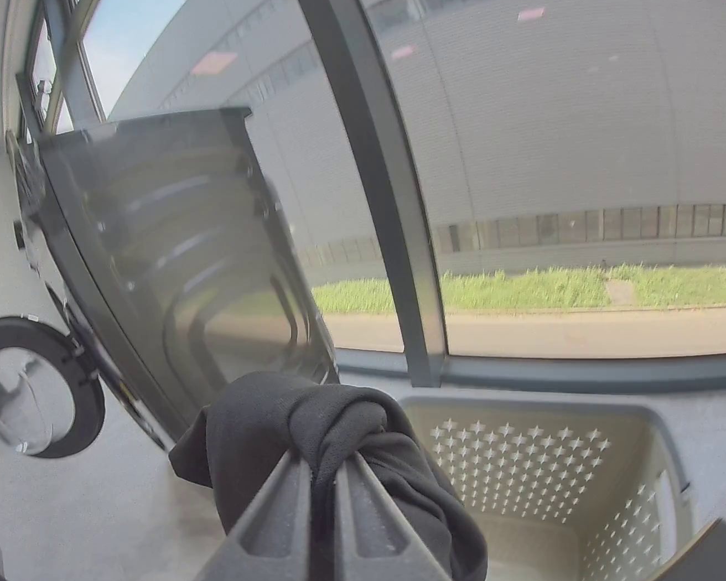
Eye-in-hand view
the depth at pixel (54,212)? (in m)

0.210 metres

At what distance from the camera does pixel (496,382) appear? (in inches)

30.2 inches

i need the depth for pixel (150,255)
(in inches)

12.9 inches

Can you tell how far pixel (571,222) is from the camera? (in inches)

21.3 inches

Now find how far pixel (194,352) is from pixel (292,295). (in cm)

24.7 centimetres

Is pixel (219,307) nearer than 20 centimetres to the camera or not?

Nope

